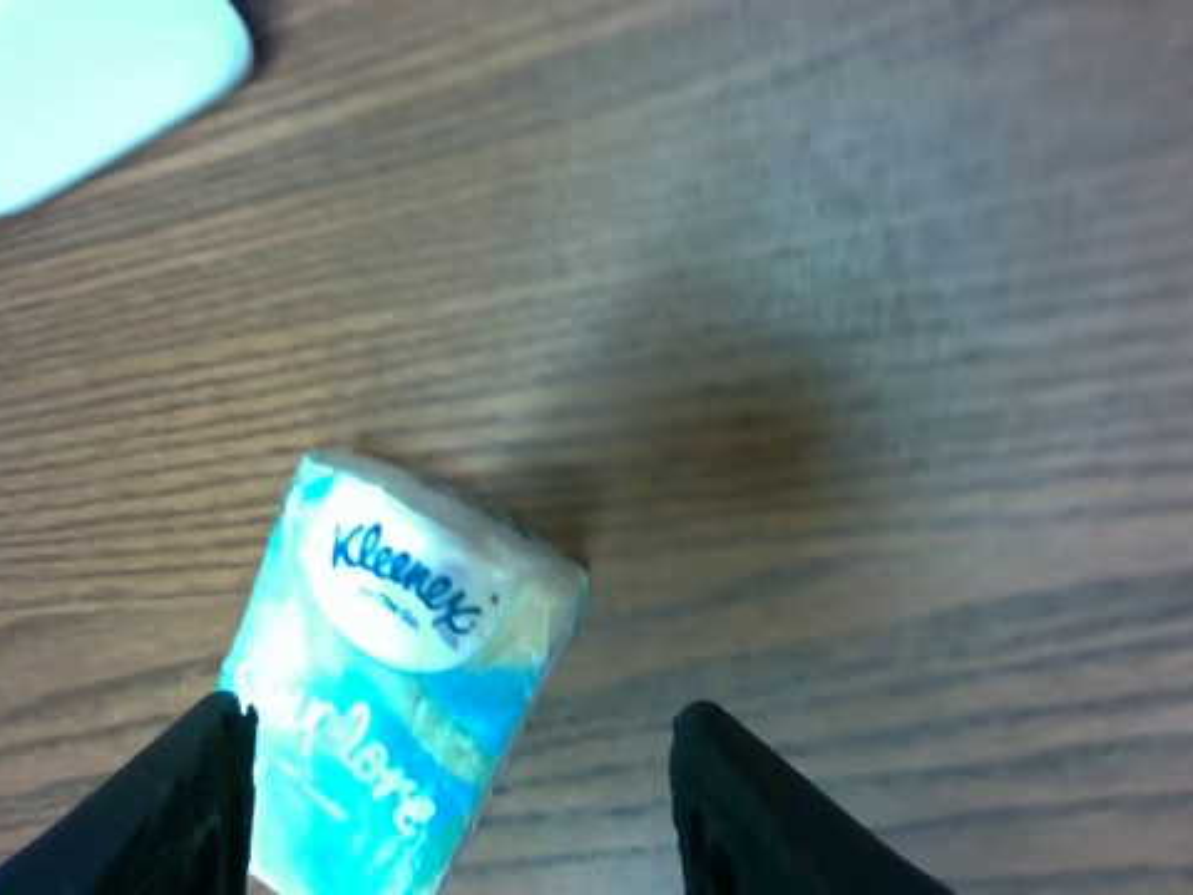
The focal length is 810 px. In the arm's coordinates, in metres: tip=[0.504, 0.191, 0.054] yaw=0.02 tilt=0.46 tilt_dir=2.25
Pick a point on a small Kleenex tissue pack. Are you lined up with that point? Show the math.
Small Kleenex tissue pack: at (411, 617)
Where the gripper would land: (552, 642)
Error right in the picture ≈ -0.022 m
Error up in the picture ≈ 0.004 m
Picture right, in the arm's axes = (cos(yaw), sin(yaw)) = (cos(0.02), sin(0.02)) = (1.000, 0.020)
Picture up, in the arm's axes = (-sin(yaw), cos(yaw)) = (-0.020, 1.000)
Move = error right × picture right + error up × picture up = -0.022 × (1.000, 0.020) + 0.004 × (-0.020, 1.000) = (-0.022, 0.004) m
Target = tip + move = (0.504, 0.191) + (-0.022, 0.004) = (0.482, 0.195) m
Length of the move = √((-0.022)² + 0.004²) = 0.022 m
Lined up (within 0.02 m)? 0.022 ≥ 0.02, so no
